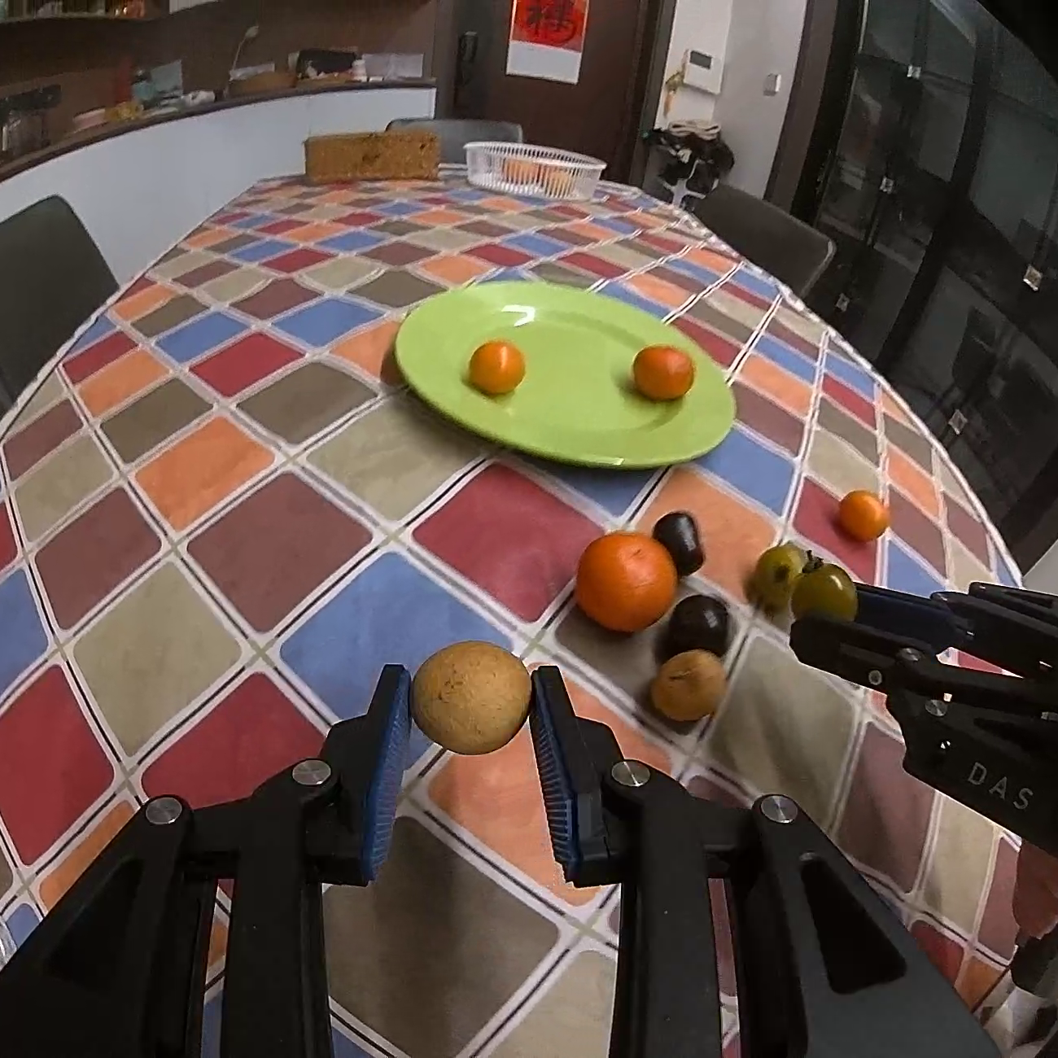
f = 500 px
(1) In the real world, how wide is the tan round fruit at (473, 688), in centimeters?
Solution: 2.7 centimeters
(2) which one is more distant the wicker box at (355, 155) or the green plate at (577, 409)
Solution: the wicker box
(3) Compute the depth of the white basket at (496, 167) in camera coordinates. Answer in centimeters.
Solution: 66.8 centimeters
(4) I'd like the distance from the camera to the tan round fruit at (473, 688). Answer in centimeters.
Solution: 10.8 centimeters
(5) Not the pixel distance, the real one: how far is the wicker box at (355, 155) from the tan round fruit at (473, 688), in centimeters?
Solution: 97.6 centimeters
